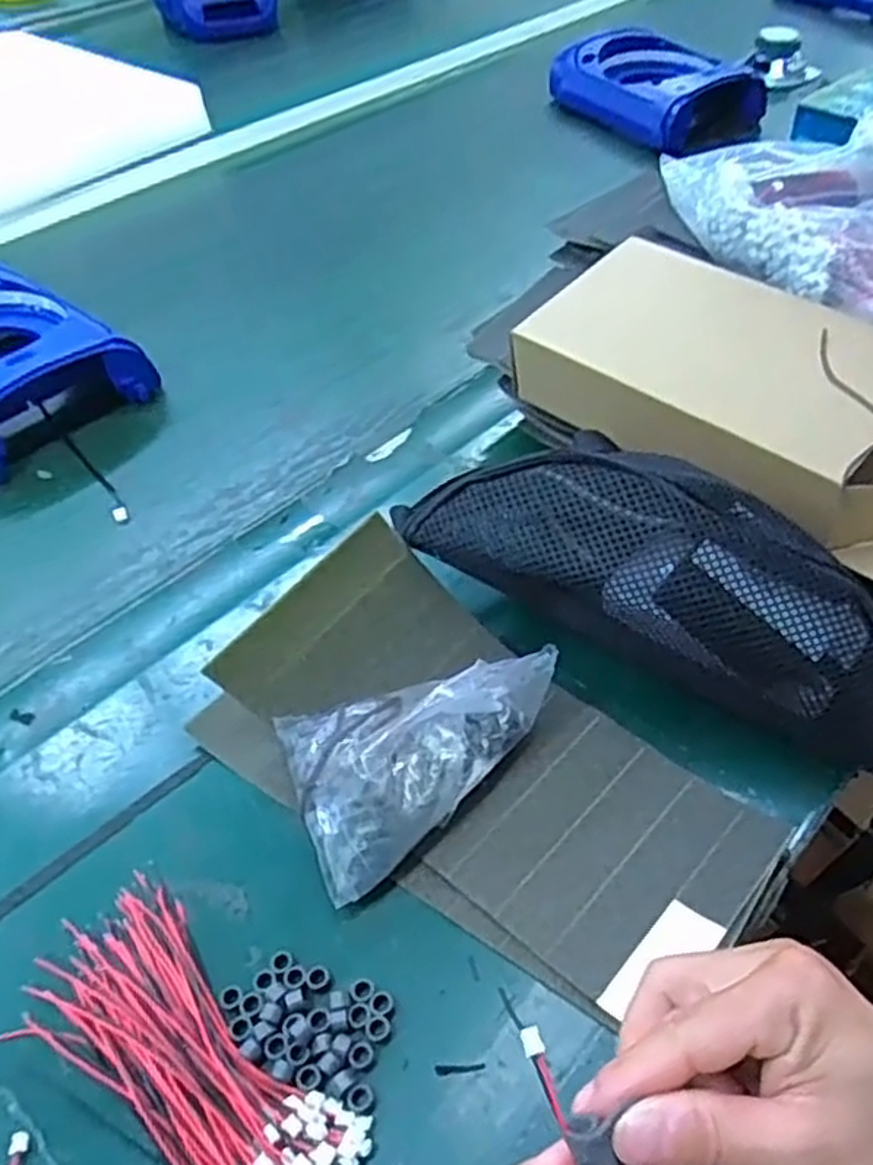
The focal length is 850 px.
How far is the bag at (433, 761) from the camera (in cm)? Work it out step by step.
Edges: (278, 741), (558, 652)
Actual size: about 14.6 cm
Size in the image = sqrt((558 - 278)^2 + (741 - 652)^2) = 294 px
Distance = focal length * actual size / size in the image = 850 * 14.6 / 294 = 42.2 cm
